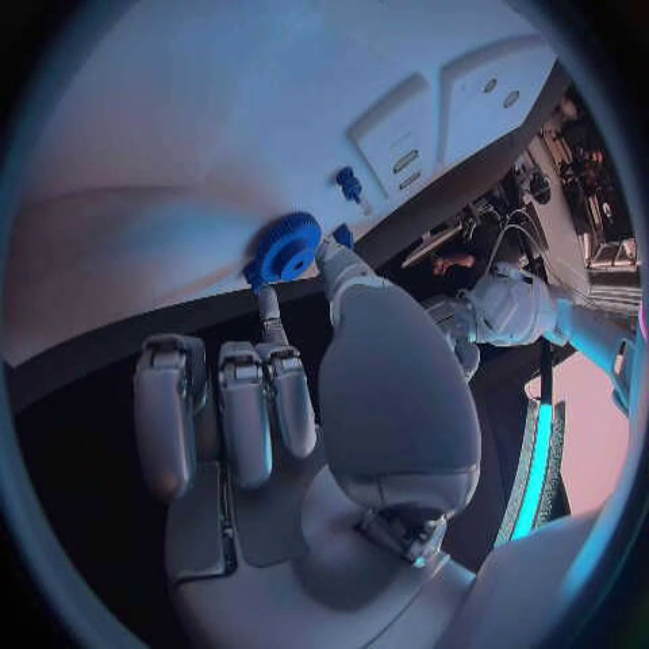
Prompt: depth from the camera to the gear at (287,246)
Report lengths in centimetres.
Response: It's roughly 13.4 centimetres from the lens.

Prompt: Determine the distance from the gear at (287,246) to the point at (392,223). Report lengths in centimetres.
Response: It's about 21.4 centimetres.

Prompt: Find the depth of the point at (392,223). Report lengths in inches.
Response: Roughly 10.5 inches from the viewpoint.

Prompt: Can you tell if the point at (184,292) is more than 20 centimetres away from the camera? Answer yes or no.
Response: No

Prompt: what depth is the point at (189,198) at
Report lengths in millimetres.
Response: About 66 millimetres.

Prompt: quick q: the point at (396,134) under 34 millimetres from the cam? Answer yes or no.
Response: No

